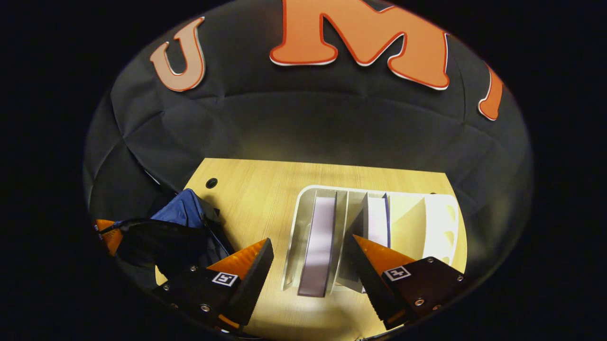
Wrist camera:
Depth order question: does the spot at pixel [329, 99] come after the spot at pixel [427, 202] going away from the camera?
yes

Of the spot at pixel [208, 226] and the spot at pixel [287, 229], is the latter farther from the camera?
yes

The spot at pixel [354, 117] or the spot at pixel [224, 151], which one's closer?
the spot at pixel [354, 117]

Estimate the camera's range to the spot at pixel [181, 168].
52.1 centimeters

What's the 3D distance the spot at pixel [287, 229] to the spot at pixel [208, 226]?
21.6 centimeters

